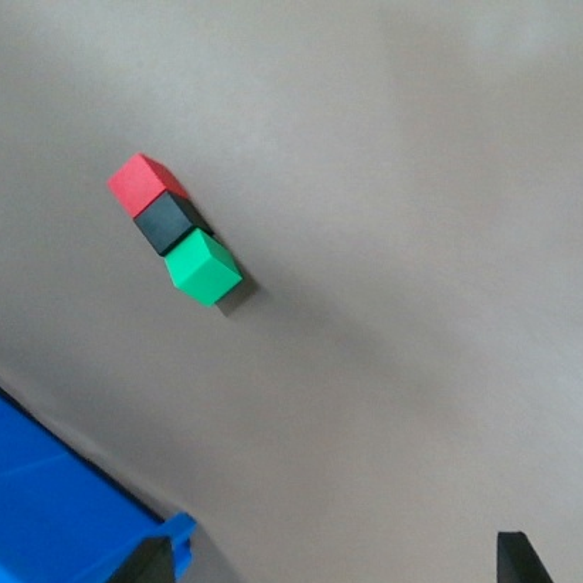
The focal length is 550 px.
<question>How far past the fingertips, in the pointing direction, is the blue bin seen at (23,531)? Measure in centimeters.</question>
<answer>around 15.8 centimeters</answer>
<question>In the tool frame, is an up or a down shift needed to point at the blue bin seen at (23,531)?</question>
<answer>down</answer>
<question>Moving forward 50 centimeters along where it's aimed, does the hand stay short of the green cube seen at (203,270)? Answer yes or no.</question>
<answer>no</answer>
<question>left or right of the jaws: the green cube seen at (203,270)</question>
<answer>left</answer>
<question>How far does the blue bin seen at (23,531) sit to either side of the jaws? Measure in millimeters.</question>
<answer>left by 198 millimeters</answer>
